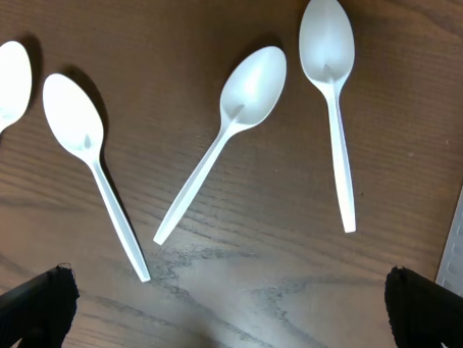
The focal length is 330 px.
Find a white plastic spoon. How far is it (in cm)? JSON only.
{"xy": [252, 90], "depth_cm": 23.1}
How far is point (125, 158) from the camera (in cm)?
25.1
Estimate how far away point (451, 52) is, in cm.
23.1
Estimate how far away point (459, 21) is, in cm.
22.9
